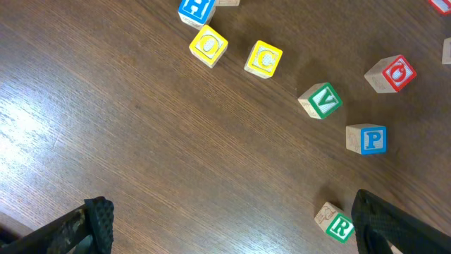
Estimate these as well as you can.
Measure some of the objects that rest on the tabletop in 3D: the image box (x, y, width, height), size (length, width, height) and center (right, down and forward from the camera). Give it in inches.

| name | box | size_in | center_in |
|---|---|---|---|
| red letter block | [364, 55, 52, 38] | [1.4, 1.4, 1.2] | [7.4, -2.4, 10.5] |

